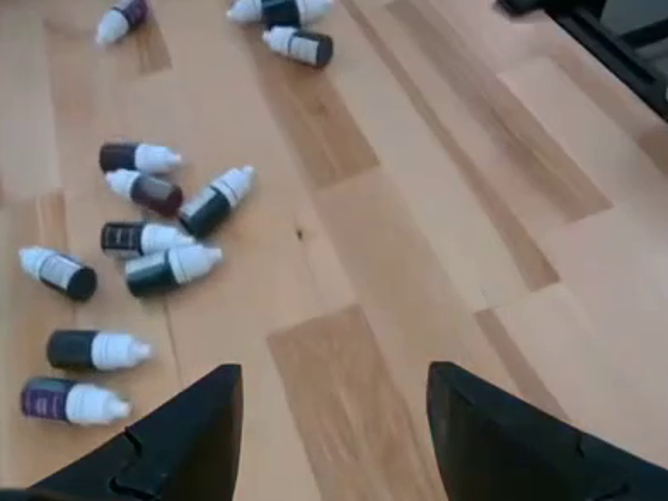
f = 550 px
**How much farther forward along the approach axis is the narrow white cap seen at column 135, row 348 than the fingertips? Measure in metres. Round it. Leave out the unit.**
0.13

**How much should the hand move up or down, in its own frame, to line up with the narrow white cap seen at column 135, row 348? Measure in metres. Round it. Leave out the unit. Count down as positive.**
0.05

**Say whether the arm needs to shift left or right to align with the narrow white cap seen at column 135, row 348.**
left

